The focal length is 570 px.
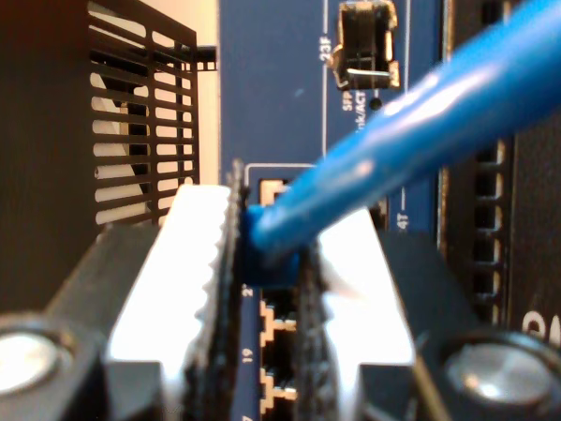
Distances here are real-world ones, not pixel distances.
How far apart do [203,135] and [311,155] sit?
0.431 m

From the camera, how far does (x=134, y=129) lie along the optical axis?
0.393 metres

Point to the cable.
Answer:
(429,125)

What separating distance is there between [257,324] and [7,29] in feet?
0.725

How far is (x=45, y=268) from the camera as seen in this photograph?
30.4 cm

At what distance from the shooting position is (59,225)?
1.027ft

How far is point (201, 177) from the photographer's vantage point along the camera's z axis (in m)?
0.535

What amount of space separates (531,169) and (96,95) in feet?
0.968

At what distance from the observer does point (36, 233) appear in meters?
0.296

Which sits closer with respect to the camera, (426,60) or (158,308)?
(158,308)

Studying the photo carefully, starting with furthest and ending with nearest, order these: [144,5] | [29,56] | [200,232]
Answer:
[144,5] > [29,56] > [200,232]

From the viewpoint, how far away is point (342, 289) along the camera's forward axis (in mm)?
77

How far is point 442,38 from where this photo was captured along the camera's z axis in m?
0.103

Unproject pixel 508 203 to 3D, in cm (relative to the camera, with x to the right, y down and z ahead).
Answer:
(3.7, -0.1, 9.4)

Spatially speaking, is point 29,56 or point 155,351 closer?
point 155,351

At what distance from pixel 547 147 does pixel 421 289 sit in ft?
0.113

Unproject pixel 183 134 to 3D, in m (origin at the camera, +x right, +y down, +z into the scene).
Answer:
(-0.082, -0.064, 0.482)

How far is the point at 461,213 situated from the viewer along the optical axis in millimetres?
96
